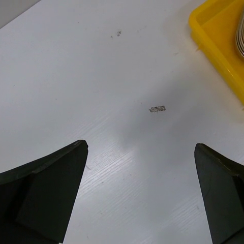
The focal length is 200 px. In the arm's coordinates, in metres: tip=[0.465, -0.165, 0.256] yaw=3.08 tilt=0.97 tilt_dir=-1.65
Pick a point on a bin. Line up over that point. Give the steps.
Bin: pixel (221, 64)
Going straight down, the gripper lands at: (142, 143)
Error right in the picture ≈ 0.132 m
Error up in the picture ≈ 0.133 m
Picture right, in the arm's axes = (cos(yaw), sin(yaw)) = (cos(3.08), sin(3.08)) = (-0.998, 0.062)
Picture up, in the arm's axes = (-sin(yaw), cos(yaw)) = (-0.062, -0.998)
Move = error right × picture right + error up × picture up = 0.132 × (-0.998, 0.062) + 0.133 × (-0.062, -0.998) = (-0.140, -0.125) m
Target = tip + move = (0.465, -0.165) + (-0.140, -0.125) = (0.325, -0.290) m
Distance to move = √((-0.140)² + (-0.125)²) = 0.188 m
Lined up before the move (within 0.02 m)? 0.188 ≥ 0.02, so no
